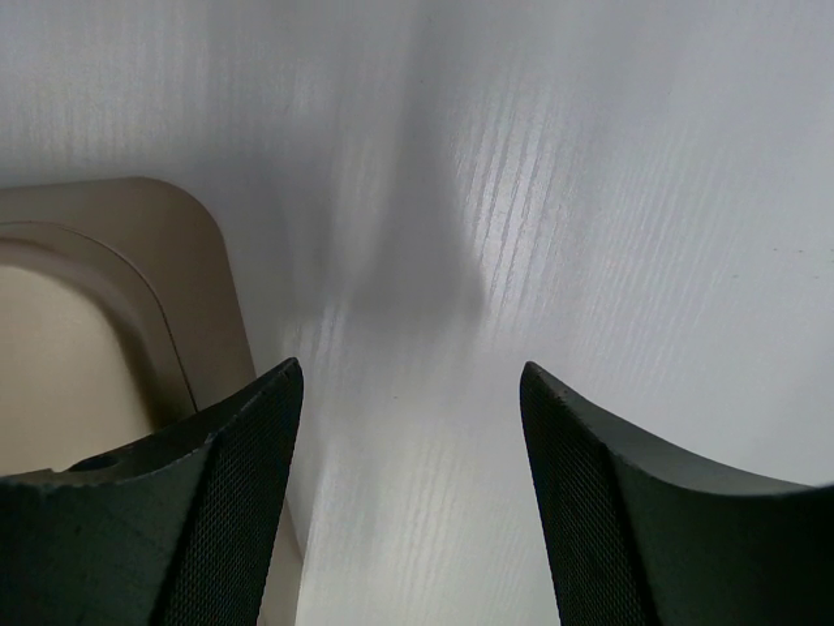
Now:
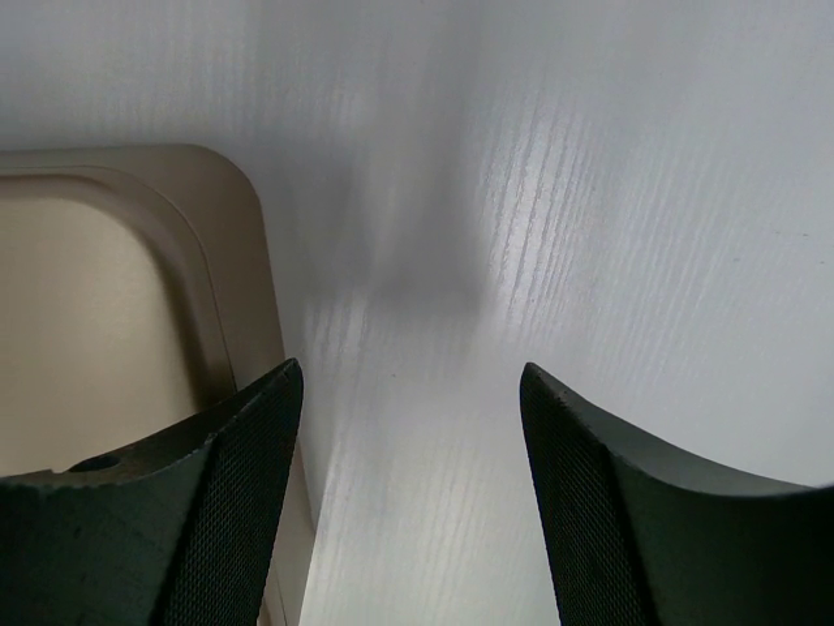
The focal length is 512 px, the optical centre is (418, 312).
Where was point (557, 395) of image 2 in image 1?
on the gripper
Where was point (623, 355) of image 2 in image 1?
[624, 371]
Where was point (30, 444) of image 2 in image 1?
hidden
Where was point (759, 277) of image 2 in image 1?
[755, 292]
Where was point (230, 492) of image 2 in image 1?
on the gripper
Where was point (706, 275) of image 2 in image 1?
[706, 292]
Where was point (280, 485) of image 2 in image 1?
on the gripper
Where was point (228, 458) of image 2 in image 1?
on the gripper
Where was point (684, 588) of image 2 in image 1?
on the gripper
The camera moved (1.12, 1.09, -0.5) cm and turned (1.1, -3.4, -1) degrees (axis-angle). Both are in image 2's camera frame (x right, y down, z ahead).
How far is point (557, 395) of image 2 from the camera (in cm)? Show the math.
Match in image 1: it moves with the camera, so can't triangulate
Estimated depth ≈ 11.4 cm
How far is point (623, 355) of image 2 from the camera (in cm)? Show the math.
Match in image 1: (624, 371)
Lens distortion: small
With the camera's turn undone = (624, 371) rotated by (-1.1, 3.4, 1) degrees = (660, 387)
Shift in x = 660 - 623 = 37 px
Pixels from centre = 660 - 418 = 242 px
Depth = (focal length * move right - pixels from centre * move ahead) / shift = (512 * 1.12 - 242 * (-0.5)) / 37 = (573.44 - (-121)) / 37 = 694.44 / 37 = 18.8 cm
